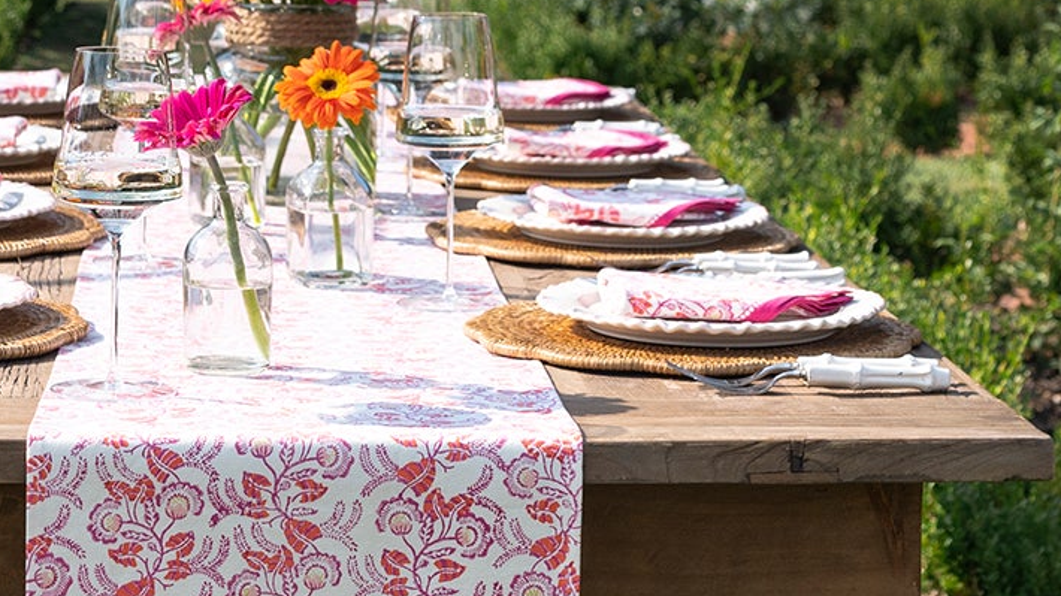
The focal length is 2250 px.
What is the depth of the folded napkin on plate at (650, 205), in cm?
266.4
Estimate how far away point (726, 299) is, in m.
2.141
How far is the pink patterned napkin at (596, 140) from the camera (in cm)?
312.5
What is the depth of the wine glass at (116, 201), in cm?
211.9
